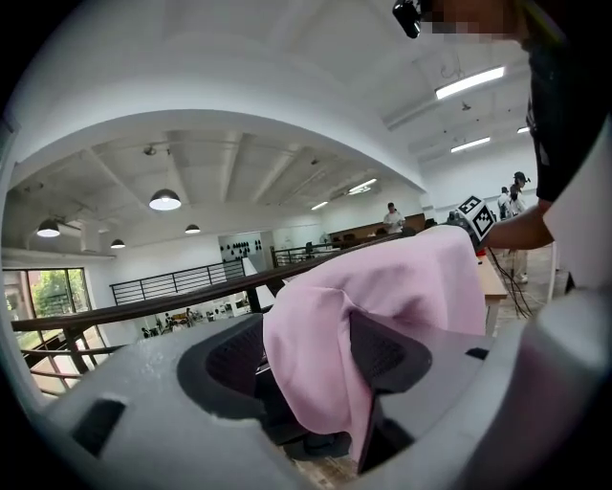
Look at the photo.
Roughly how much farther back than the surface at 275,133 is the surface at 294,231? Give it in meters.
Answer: The gap is 6.90m.
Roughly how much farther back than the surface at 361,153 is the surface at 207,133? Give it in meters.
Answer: The gap is 0.50m.
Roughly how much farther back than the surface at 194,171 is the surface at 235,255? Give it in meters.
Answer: The gap is 4.46m.
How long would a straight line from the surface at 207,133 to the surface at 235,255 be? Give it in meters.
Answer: That's roughly 6.73m.
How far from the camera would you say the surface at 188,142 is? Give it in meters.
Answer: Somewhere near 2.28m.
